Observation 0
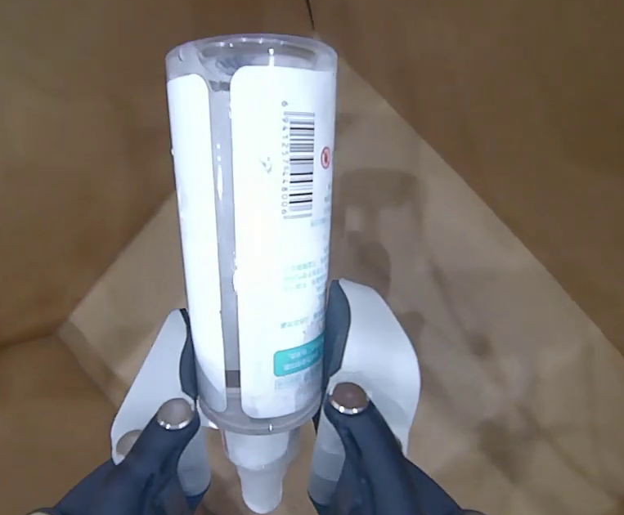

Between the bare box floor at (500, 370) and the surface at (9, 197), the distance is 22.1 centimeters.
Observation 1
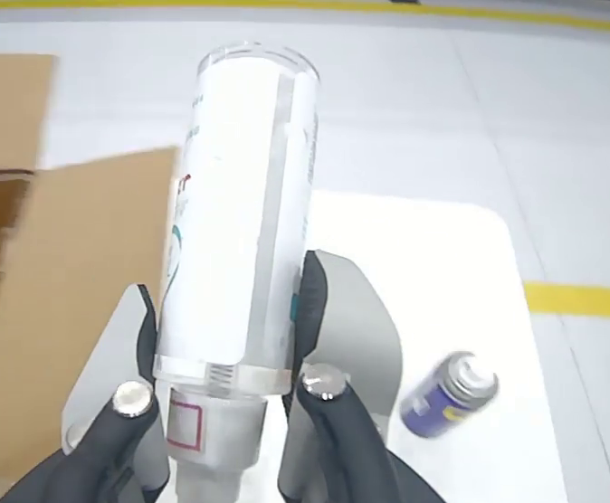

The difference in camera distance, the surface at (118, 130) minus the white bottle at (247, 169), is 136.5 centimeters.
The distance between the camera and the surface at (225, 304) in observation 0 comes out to 9.2 centimeters.
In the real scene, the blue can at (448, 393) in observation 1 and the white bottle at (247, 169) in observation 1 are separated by 27.6 centimeters, point to point.
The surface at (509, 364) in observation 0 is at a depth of 19.2 centimeters.
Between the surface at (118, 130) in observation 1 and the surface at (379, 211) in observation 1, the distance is 126.5 centimeters.
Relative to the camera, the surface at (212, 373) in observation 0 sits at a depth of 9.8 centimeters.
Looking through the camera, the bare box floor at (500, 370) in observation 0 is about 19.3 centimeters away.
